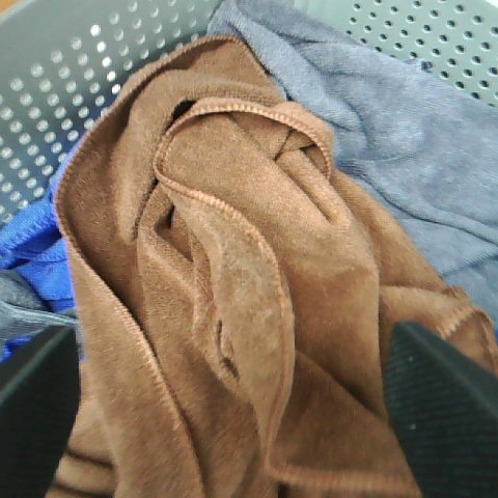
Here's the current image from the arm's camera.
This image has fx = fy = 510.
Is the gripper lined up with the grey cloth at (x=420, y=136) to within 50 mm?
No
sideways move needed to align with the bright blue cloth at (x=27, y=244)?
Left: 105 mm
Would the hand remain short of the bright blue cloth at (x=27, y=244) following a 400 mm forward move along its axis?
No
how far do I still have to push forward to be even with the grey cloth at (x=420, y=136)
~182 mm
